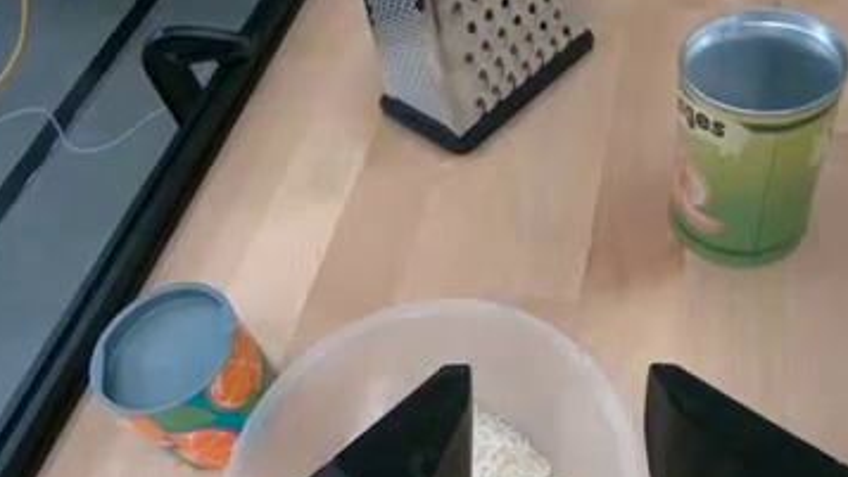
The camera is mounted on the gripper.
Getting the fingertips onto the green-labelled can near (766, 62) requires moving 10.8 centimeters to the right, 2.3 centimeters up and 23.8 centimeters forward.
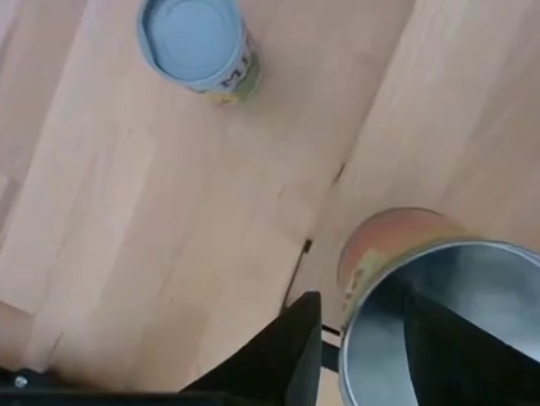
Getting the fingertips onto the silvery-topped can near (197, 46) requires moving 8.7 centimeters to the left, 7.8 centimeters up and 18.1 centimeters forward.
